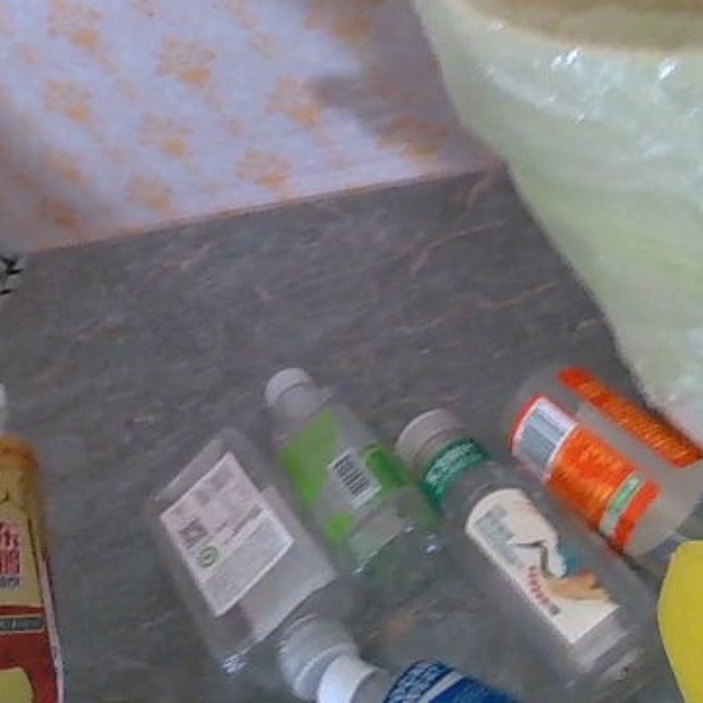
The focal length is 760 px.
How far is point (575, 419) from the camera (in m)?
0.370
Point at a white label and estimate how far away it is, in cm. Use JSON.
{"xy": [222, 526], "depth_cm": 45.6}
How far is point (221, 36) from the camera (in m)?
0.573
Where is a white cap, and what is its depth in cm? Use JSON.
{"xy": [347, 672], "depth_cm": 37.2}
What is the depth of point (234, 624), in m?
0.413
